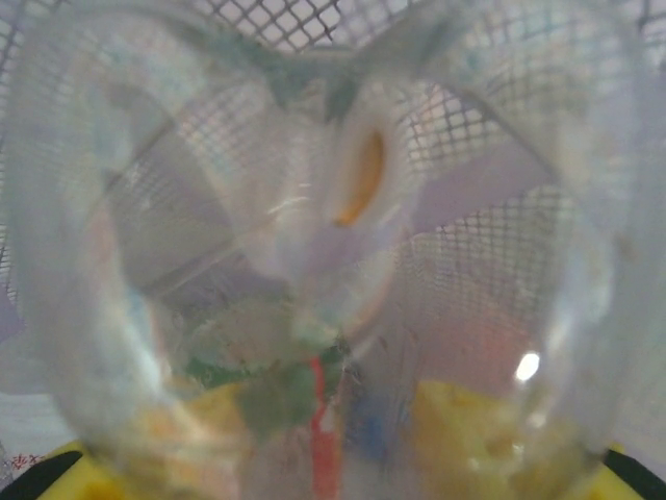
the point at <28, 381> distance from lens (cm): 24.6
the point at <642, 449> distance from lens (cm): 30.2
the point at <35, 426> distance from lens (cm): 24.0
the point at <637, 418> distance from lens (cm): 30.8
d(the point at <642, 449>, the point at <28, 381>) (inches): 16.8
